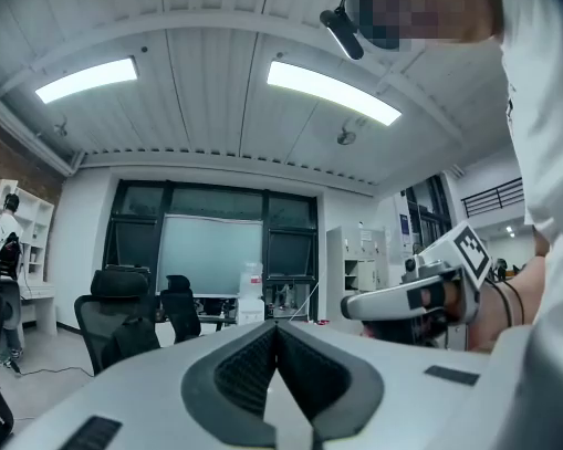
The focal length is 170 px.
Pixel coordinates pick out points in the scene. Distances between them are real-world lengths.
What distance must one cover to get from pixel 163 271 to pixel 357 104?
10.358 ft

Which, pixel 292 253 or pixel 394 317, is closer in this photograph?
pixel 394 317

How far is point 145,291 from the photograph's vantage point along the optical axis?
81.9 centimetres

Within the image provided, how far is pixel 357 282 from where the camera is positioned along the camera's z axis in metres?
2.193

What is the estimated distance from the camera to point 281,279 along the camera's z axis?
8.870 feet

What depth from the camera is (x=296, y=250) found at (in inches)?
114.99

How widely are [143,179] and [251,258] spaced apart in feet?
7.735

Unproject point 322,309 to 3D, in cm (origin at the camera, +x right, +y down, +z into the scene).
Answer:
(67.3, 133.8, 246.3)

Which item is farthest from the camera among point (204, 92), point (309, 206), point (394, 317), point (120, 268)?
point (309, 206)

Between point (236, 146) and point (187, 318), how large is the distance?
2.291 m

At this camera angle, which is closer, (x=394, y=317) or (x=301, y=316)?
(x=394, y=317)

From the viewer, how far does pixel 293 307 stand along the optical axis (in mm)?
2761

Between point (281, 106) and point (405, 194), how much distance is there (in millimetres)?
3775

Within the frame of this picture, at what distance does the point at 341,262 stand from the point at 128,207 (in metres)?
3.589

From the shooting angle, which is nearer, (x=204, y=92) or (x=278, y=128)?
(x=204, y=92)

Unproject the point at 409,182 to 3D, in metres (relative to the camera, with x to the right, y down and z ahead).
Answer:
(2.181, -0.744, 2.481)

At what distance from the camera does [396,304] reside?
138mm

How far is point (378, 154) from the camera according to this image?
232.0 cm

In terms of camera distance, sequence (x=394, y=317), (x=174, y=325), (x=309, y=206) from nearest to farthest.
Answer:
(x=394, y=317), (x=174, y=325), (x=309, y=206)

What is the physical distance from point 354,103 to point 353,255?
1.814m

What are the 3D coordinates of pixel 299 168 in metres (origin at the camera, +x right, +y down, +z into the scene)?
(0.303, -0.956, 2.784)

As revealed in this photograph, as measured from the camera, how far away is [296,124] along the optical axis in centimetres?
190.2

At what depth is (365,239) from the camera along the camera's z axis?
238.1 centimetres
